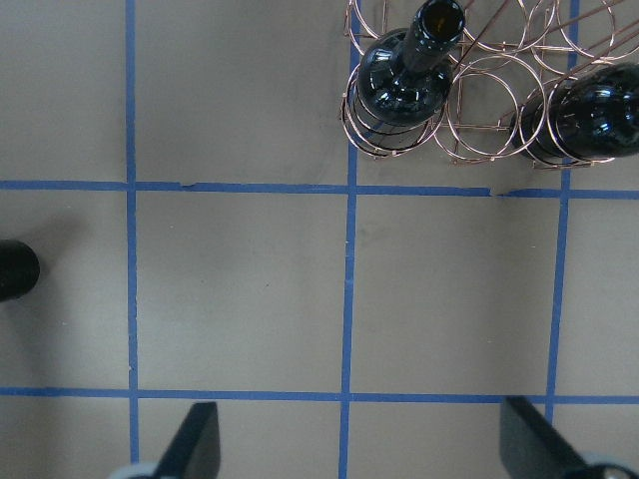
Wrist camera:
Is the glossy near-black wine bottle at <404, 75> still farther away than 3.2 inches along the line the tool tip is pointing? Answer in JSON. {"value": true}
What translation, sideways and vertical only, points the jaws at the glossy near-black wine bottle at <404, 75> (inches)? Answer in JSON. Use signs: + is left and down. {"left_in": -1.8, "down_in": -6.2}
